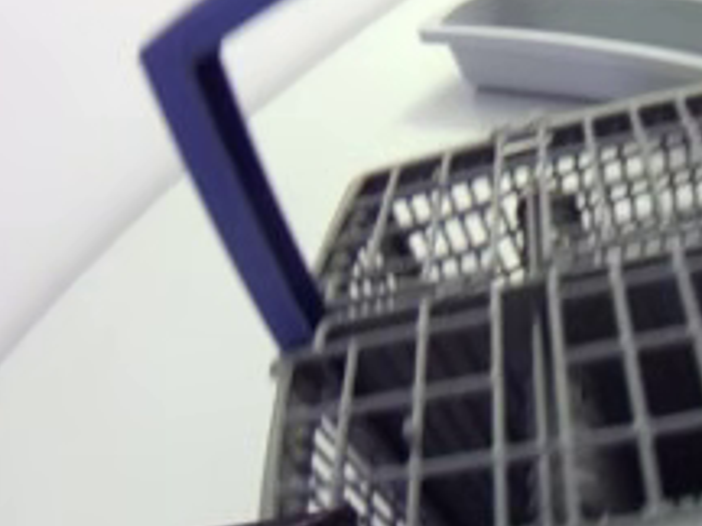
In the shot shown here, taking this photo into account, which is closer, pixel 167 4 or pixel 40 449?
pixel 40 449

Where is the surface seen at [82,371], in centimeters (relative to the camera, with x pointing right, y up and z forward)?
(-18.7, -6.8, 47.9)

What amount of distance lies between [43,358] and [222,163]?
0.429 m

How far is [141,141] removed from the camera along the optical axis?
63.3 centimetres

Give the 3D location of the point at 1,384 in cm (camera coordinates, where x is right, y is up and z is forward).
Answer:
(-27.9, -8.5, 52.8)

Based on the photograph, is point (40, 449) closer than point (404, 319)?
No

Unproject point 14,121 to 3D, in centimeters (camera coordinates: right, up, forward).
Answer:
(-27.9, 11.6, 55.1)

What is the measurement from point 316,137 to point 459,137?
138 mm

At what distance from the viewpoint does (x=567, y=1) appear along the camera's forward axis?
0.490m

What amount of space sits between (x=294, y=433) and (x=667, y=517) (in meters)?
0.086

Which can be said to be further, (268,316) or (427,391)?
(268,316)

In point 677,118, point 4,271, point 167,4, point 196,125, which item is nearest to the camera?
point 196,125

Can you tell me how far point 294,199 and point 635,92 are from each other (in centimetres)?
24.0

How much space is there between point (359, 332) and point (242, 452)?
0.633 feet

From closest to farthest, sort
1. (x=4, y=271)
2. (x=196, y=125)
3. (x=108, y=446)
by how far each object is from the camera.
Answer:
(x=196, y=125) → (x=108, y=446) → (x=4, y=271)

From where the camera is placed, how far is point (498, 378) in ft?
0.499

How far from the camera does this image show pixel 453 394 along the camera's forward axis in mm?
155

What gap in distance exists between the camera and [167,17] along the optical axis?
62.4 centimetres

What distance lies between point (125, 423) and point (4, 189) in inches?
10.16

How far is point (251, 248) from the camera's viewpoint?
167 mm

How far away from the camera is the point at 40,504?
0.396m

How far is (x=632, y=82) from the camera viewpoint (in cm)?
40.0

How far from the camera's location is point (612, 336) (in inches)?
6.05
